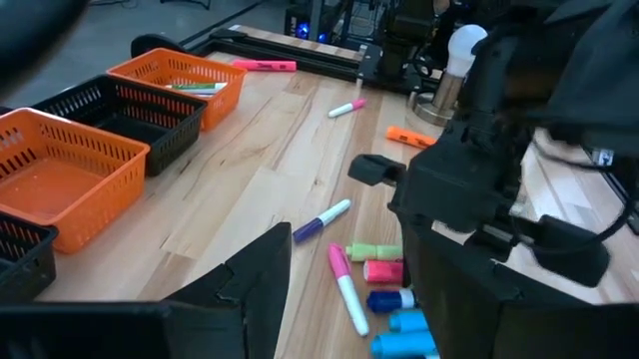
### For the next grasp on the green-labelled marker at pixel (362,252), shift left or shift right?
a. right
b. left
a. right

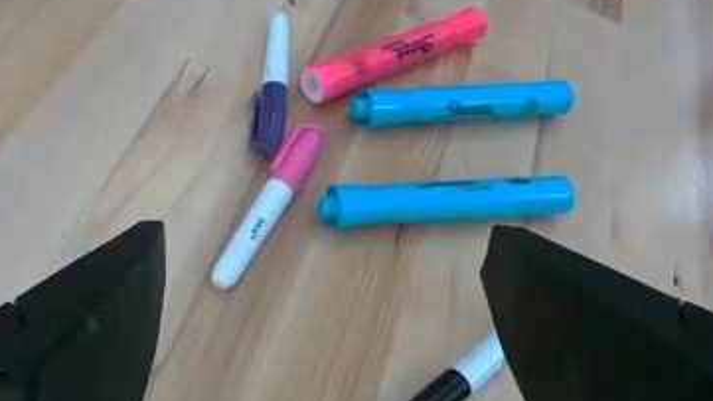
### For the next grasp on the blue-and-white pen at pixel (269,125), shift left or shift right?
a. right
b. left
b. left

